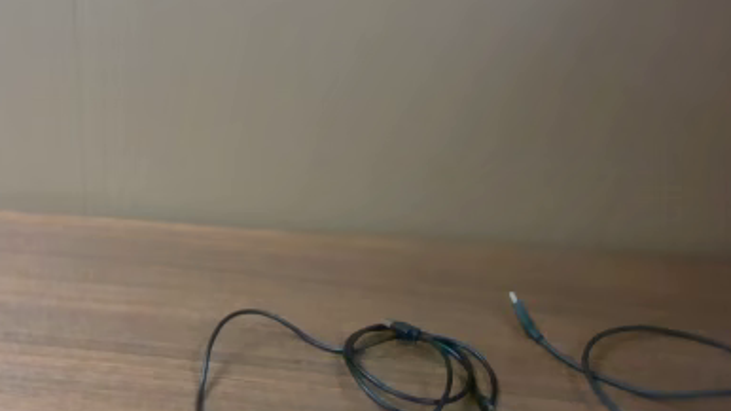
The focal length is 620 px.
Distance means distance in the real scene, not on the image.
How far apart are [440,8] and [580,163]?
8.46 inches

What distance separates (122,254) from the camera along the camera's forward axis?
53.6 centimetres

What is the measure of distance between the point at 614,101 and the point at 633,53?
0.148ft

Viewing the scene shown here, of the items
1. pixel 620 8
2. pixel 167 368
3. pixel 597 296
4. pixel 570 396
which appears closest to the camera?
pixel 167 368

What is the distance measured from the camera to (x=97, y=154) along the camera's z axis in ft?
1.981

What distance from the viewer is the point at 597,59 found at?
0.625m

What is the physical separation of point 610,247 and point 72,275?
55.0cm

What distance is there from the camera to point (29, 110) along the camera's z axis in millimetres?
580

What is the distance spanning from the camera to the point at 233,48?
0.582 meters

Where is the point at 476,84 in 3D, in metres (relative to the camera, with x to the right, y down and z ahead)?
(0.102, -0.115, 0.621)

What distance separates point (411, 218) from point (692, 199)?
28.6 centimetres

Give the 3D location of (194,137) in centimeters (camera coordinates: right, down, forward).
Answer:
(-17.4, -6.9, 60.9)

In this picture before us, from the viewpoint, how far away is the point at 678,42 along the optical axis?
0.627 meters

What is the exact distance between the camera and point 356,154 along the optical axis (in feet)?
2.079

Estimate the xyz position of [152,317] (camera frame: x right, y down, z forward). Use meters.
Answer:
(-0.163, 0.085, 0.447)

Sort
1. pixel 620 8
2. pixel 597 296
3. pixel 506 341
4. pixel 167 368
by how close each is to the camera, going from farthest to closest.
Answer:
pixel 620 8 → pixel 597 296 → pixel 506 341 → pixel 167 368

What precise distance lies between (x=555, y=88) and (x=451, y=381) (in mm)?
333

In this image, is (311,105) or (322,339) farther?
(311,105)

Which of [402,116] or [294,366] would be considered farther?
[402,116]

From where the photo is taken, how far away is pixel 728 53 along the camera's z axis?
25.05 inches

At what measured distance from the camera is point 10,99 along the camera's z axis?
0.574m

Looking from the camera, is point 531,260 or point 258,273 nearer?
point 258,273

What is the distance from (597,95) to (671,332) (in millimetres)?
236
